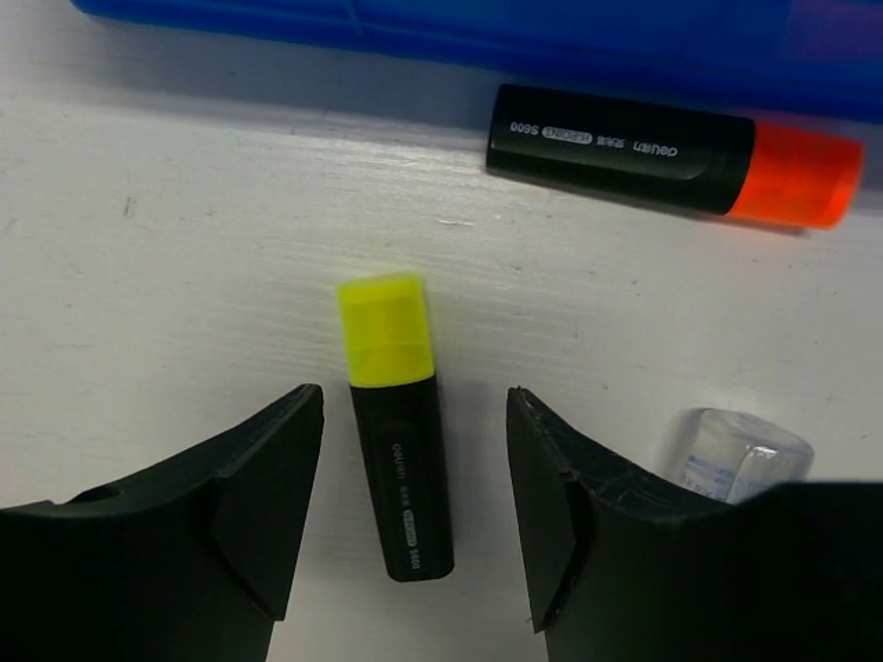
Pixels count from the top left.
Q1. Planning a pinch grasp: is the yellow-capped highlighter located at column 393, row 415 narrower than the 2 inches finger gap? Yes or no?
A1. Yes

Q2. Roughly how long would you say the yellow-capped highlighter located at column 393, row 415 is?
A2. ~10.4 centimeters

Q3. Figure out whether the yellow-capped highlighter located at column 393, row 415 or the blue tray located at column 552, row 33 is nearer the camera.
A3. The blue tray

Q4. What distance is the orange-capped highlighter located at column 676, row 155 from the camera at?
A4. ~15.2 centimeters

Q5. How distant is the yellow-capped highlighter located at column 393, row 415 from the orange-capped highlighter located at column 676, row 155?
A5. ~11.2 centimeters

